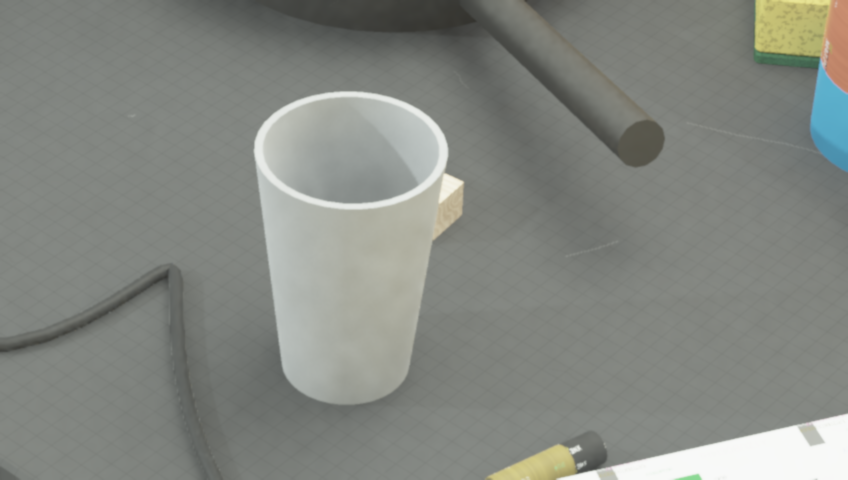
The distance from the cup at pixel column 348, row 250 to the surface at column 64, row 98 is 0.264 m.
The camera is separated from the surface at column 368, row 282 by 1.080 m.
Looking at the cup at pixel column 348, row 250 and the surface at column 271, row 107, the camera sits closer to the cup at pixel column 348, row 250.
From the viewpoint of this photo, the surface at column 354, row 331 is 1.098 m away.
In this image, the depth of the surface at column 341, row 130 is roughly 1.114 m.
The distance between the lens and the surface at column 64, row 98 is 1.282 m.
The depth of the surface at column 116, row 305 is 1.165 m.
